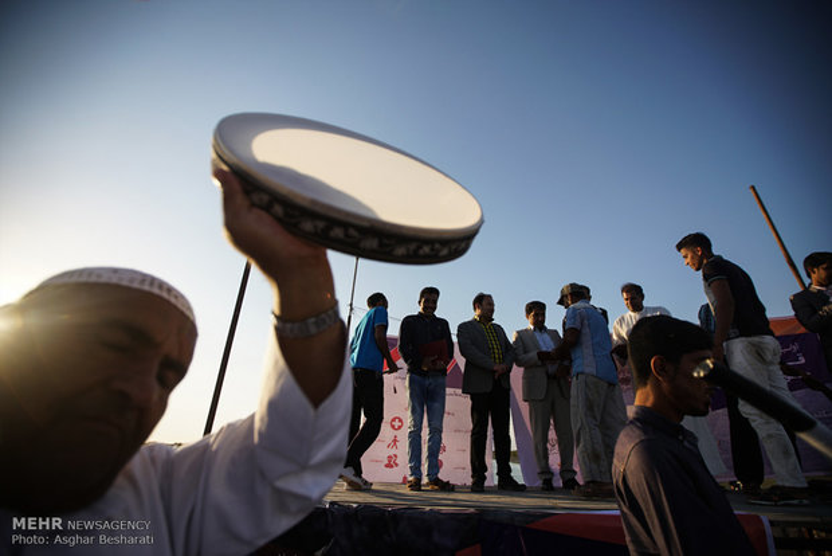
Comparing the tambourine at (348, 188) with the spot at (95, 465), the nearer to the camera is the spot at (95, 465).
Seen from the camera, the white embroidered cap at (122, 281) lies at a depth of 0.51 meters.
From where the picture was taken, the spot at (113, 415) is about 0.47 meters away.
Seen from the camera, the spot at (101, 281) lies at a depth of 0.51 meters.
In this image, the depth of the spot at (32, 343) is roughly 0.47 meters.
